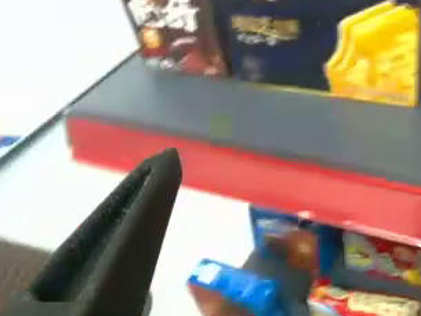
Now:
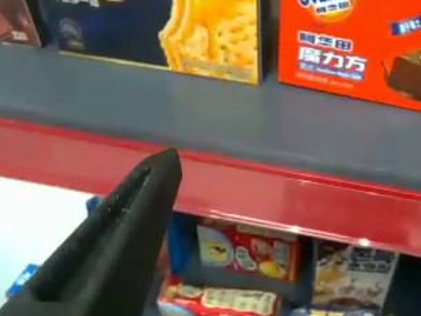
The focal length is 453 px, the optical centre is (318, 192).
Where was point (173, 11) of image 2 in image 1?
[339, 45]
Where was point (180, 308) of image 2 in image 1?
[327, 308]
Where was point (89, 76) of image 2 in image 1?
[265, 105]
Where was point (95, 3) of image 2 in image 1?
[272, 42]
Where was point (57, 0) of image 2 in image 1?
[241, 41]
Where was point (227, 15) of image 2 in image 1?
[388, 46]
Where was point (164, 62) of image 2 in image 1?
[328, 89]
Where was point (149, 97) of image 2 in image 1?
[316, 123]
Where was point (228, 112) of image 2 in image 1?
[387, 136]
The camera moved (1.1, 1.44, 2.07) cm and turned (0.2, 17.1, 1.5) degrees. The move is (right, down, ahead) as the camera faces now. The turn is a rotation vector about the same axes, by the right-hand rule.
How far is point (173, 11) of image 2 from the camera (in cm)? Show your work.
In image 1: (339, 45)
Lens distortion: small
Without the rotation = (339, 45) rotated by (-0.2, -17.1, -1.5) degrees = (197, 43)
Disparity in y = 43 - 11 = 32 px
Pixels from centre = 43 - 192 = -149 px
Depth = (focal length · move down - pixels from centre · move ahead) / disparity = (453 · 1.44 - (-149) · 2.07) / 32 = (652.32 - (-308.43)) / 32 = 960.75 / 32 = 30.0 cm
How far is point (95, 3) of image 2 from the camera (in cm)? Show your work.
In image 1: (272, 42)
Lens distortion: small
Without the rotation = (272, 42) rotated by (-0.2, -17.1, -1.5) degrees = (122, 35)
Disparity in y = 35 - 3 = 32 px
Pixels from centre = 35 - 192 = -157 px
Depth = (focal length · move down - pixels from centre · move ahead) / disparity = (453 · 1.44 - (-157) · 2.07) / 32 = (652.32 - (-324.99)) / 32 = 977.31 / 32 = 30.5 cm
